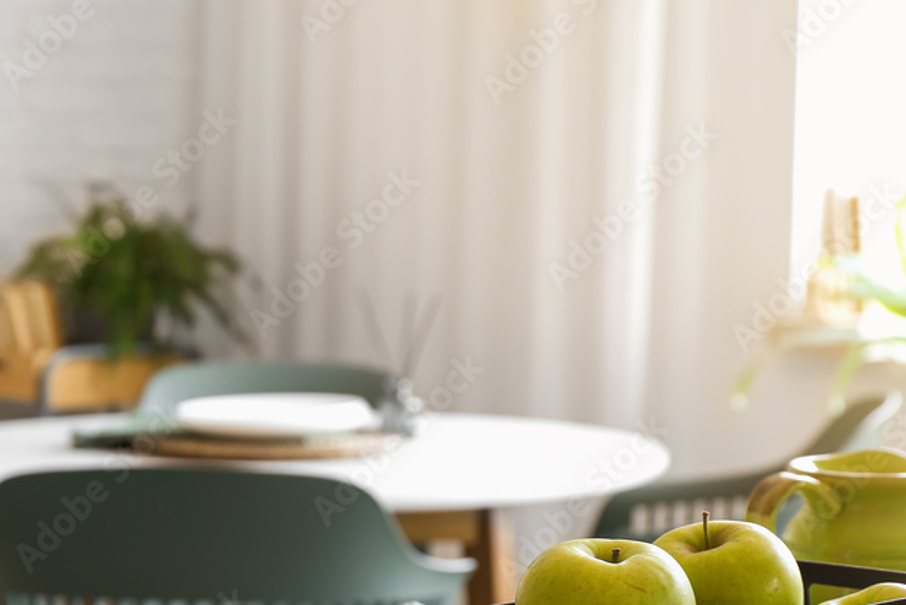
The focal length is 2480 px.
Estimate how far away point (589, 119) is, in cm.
420.7
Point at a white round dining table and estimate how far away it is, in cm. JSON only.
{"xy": [399, 478], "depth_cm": 309.1}
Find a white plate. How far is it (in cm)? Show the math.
Position in the image: (274, 415)
Edge pixels: (174, 415), (374, 414)
Size in the image = √((374 - 174)² + (415 - 414)²) = 200 px
Real size ≈ 26.7 cm
Depth = focal length × real size / size in the image = 2480 × 26.7 / 200 = 331.1 cm
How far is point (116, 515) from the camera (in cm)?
262.6
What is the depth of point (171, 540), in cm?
262.8
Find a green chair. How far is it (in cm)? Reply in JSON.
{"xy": [189, 556], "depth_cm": 262.5}
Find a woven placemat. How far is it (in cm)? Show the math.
Position in the image: (274, 446)
Edge pixels: (150, 449), (399, 443)
Size in the image = √((399 - 150)² + (449 - 443)²) = 249 px
Real size ≈ 32.7 cm
Depth = focal length × real size / size in the image = 2480 × 32.7 / 249 = 325.7 cm
